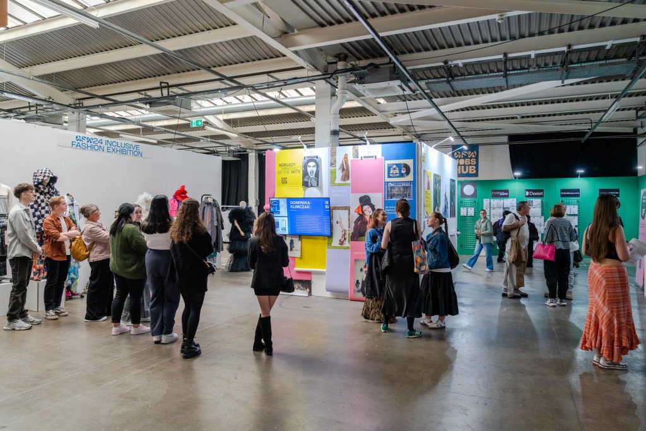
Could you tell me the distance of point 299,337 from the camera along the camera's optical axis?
15.7 ft

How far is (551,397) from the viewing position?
3.27 metres

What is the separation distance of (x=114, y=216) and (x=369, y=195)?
484 cm

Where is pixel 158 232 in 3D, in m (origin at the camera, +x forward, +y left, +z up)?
(4.41, 1.64, -0.17)

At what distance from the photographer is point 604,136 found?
12.2 m

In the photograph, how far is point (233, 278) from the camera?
29.5ft

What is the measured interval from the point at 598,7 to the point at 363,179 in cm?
364

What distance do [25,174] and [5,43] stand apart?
2.18 meters

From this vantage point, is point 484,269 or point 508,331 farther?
point 484,269

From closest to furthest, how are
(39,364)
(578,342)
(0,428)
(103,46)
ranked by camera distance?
(0,428) < (39,364) < (578,342) < (103,46)

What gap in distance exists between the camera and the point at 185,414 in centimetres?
295

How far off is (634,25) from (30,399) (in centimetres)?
744

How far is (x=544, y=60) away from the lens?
22.6 ft

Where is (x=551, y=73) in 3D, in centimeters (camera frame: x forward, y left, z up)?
(680, -350, 218)

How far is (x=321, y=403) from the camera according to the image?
10.3ft

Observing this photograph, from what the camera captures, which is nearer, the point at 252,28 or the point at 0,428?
the point at 0,428

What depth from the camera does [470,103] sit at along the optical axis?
8289 millimetres

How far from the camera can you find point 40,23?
6512 millimetres

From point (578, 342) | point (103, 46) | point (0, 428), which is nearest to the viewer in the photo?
point (0, 428)

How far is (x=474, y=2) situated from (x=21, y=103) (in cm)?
1144

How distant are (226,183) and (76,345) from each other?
15.1 meters

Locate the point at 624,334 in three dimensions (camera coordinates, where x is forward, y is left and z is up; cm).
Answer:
(375, -255, -101)

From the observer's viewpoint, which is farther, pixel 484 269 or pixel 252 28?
pixel 484 269
